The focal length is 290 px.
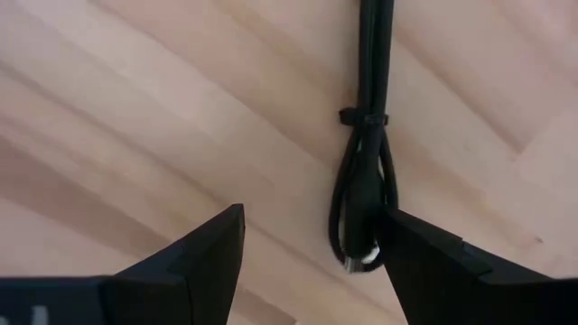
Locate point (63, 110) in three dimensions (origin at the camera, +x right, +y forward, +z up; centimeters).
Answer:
(-8.7, 11.2, 2.1)

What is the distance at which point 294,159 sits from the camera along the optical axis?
121 mm

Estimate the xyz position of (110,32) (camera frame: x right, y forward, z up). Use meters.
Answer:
(-0.065, 0.107, 0.049)

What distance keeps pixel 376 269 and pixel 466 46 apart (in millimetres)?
102

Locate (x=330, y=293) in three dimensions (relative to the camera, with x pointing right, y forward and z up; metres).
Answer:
(0.021, 0.136, -0.060)

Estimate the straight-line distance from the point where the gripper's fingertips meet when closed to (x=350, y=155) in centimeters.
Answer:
2.8

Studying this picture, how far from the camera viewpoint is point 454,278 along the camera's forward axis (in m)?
0.065

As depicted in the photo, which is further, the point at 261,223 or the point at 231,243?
the point at 261,223

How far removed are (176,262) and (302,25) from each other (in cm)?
9.2

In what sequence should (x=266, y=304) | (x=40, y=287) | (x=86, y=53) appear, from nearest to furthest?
(x=40, y=287) < (x=86, y=53) < (x=266, y=304)

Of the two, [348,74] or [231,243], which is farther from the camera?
[348,74]

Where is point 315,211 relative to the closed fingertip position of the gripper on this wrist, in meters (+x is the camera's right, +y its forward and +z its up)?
(0.002, 0.017, -0.002)

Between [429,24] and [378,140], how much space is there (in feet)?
0.160

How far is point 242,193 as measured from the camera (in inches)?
4.85

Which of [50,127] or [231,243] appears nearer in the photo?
[231,243]

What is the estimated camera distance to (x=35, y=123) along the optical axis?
0.113 m

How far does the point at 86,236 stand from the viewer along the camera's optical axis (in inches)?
4.87

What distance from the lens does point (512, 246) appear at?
135mm

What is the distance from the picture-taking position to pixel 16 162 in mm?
116

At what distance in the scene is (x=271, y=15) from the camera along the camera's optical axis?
0.356 ft

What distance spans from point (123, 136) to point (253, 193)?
5.6 cm

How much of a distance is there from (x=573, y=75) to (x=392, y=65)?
7.7cm

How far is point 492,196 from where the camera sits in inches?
5.09

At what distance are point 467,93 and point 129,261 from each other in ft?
0.525

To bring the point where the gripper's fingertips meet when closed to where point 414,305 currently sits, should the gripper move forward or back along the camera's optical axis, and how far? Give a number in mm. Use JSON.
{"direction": "back", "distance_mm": 27}

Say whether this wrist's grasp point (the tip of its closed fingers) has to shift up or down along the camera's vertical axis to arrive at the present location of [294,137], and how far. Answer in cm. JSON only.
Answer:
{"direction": "up", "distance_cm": 3.0}

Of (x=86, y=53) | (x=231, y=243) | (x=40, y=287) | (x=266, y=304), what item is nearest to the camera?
(x=40, y=287)
